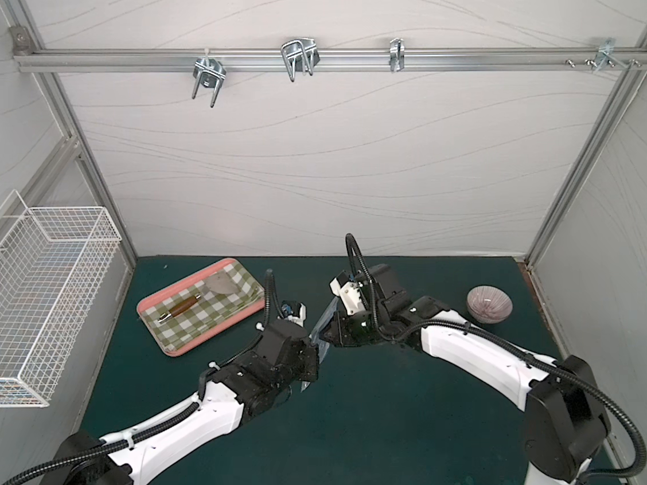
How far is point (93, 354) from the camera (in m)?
1.031
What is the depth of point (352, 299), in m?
0.811
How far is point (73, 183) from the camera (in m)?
0.991
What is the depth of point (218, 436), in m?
0.569
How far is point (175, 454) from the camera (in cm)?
49.8
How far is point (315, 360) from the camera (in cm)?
74.9
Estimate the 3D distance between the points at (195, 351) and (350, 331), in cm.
44.9
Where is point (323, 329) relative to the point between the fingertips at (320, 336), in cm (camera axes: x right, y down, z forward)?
0.6, -1.5, -2.2
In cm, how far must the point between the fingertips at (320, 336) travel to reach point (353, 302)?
10.7
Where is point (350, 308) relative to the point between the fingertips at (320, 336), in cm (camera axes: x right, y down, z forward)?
5.7, -5.8, -7.4
